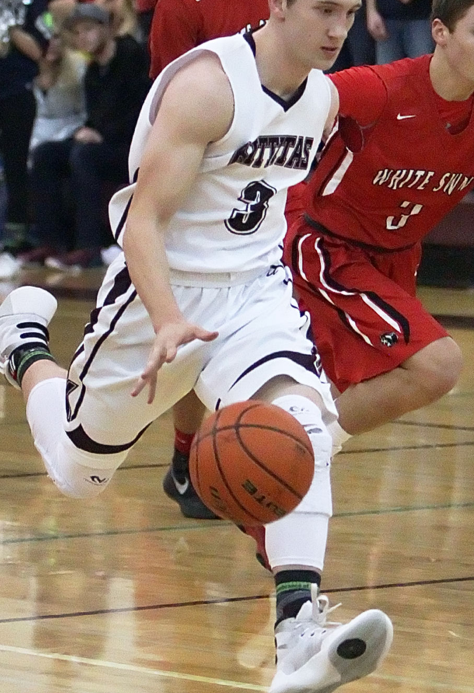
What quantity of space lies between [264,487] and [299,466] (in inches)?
3.4

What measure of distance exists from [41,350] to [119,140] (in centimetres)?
1222

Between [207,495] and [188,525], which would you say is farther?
[188,525]

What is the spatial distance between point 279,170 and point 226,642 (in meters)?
1.00

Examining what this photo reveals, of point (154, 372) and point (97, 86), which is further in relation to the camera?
point (97, 86)

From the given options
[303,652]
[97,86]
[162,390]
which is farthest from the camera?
[97,86]

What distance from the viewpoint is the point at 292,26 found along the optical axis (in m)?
6.65

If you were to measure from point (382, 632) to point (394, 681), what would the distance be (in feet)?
2.09

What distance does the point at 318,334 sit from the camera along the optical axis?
359 inches

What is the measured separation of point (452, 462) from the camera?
1058cm

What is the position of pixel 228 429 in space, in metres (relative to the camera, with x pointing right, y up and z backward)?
(-0.02, -0.15, -6.01)

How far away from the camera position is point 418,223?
9.17 metres

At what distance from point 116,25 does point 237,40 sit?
46.5ft

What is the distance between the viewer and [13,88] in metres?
20.8

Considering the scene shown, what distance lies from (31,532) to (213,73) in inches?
85.8

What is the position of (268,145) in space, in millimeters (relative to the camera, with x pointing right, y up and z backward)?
(66, 416, -6815)

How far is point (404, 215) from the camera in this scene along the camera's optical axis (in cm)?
914

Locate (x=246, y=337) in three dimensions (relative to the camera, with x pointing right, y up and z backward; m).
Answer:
(0.02, 0.02, -6.59)

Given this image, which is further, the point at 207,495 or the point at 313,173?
the point at 313,173

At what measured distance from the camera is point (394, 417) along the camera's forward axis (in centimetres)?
901

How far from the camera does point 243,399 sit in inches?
250

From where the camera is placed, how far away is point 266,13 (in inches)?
380

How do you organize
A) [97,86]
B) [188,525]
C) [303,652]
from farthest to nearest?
1. [97,86]
2. [188,525]
3. [303,652]
